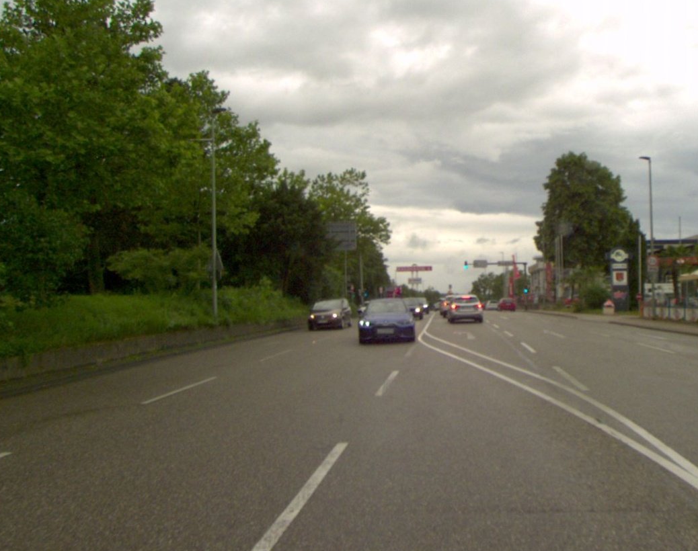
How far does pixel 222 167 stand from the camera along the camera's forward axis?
2811cm

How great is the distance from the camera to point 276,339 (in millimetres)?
25429

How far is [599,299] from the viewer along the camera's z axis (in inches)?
1791

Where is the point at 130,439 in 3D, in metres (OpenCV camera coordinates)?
(-2.65, 2.06, 8.03)

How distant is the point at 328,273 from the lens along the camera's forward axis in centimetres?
4520

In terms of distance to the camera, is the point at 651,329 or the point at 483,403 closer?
the point at 483,403

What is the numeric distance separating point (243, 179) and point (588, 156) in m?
54.4

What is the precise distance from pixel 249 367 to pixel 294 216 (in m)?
25.0

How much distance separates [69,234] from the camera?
14797mm

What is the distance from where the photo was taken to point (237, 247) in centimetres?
3788

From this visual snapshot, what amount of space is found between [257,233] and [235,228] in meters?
6.93

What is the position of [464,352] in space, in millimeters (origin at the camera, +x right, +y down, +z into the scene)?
(3314, 2140, 16603)

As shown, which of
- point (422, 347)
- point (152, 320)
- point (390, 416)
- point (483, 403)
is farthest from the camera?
point (152, 320)

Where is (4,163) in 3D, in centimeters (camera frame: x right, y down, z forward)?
(-770, -254, 1531)

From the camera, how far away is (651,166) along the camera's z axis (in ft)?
99.6

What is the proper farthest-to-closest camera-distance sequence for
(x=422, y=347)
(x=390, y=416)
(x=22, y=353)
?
(x=422, y=347) → (x=22, y=353) → (x=390, y=416)

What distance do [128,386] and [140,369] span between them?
3.71 m

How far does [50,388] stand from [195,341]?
26.8 ft

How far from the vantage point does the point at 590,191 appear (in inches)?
2612

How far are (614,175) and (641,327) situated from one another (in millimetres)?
46176

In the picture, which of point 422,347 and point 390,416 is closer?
point 390,416

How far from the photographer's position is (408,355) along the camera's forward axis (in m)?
16.2
